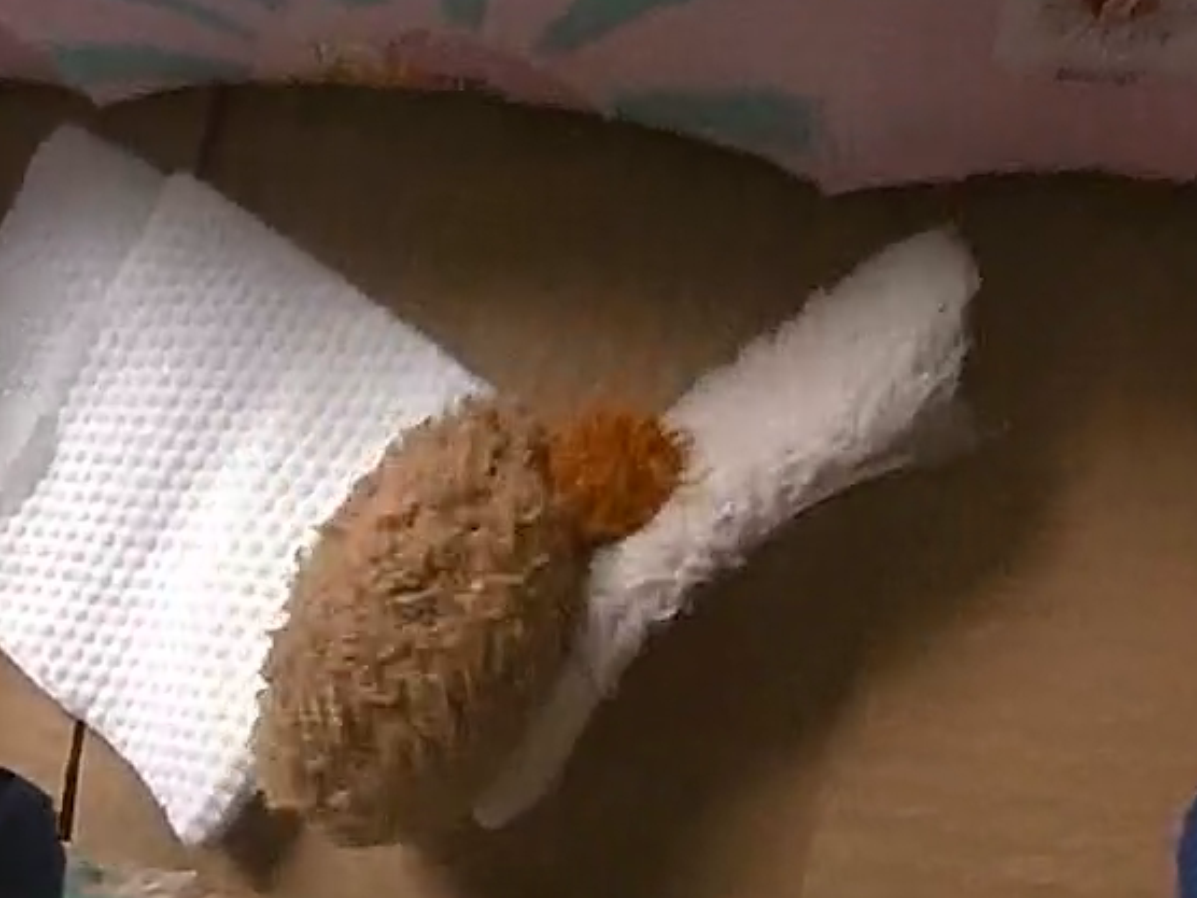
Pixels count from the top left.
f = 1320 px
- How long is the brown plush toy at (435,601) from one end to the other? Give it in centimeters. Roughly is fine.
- 7 cm
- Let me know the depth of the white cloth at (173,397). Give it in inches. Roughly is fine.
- 9 in
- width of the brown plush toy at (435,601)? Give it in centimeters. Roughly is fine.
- 4 cm
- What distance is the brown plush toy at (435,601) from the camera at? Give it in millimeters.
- 179 mm
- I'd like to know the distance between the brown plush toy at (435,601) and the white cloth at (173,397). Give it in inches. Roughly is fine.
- 3 in
